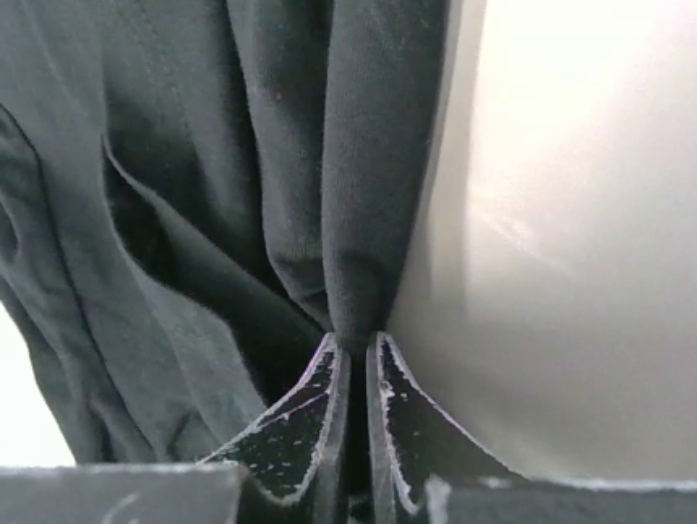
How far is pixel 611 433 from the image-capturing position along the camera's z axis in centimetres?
10.6

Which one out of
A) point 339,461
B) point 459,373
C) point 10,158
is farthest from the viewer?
point 10,158

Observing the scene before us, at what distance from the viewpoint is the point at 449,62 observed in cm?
11.7

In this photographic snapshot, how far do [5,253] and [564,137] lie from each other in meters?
0.240

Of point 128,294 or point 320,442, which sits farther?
point 128,294

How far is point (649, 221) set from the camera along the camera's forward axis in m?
0.095

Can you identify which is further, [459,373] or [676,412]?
[459,373]

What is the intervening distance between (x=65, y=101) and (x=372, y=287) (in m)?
0.144

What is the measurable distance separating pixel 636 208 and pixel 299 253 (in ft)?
0.250

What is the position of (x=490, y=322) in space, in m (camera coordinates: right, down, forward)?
(0.027, 0.011, 0.120)

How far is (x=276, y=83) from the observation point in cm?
13.7

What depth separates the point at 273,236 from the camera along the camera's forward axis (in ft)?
0.497

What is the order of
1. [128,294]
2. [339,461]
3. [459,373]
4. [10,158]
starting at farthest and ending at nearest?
[10,158] > [128,294] > [459,373] > [339,461]

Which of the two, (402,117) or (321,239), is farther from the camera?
(321,239)

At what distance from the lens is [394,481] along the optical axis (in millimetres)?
71

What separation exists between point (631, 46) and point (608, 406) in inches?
2.30

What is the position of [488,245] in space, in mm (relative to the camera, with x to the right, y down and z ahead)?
(26, -3, 117)

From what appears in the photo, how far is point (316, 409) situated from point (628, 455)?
54 millimetres

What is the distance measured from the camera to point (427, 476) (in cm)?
7.2

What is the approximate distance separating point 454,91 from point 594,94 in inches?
1.07

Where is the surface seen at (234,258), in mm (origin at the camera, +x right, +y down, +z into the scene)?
(-30, -1, 168)

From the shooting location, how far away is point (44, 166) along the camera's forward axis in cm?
24.4

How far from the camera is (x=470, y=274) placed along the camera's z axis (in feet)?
0.398
